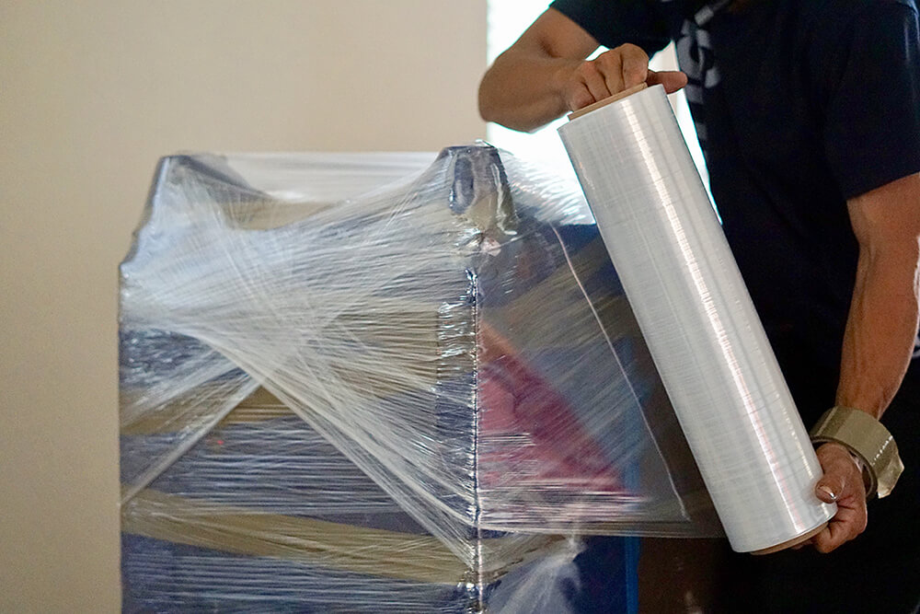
<question>I want the one farther from the camera, the clear plastic film at pixel <699, 321> or point <166, 208>.</question>
<answer>point <166, 208></answer>
<question>Give the depth of point <143, 330> relative to the camera. Round it.</question>
<answer>1.7 m</answer>
<question>i need the depth for point <622, 526>
Round it.</question>
<answer>1.5 m</answer>
<question>Taking 3 m as the threshold, is point <288, 241> beyond it from the camera? Yes or no?</question>
<answer>no</answer>
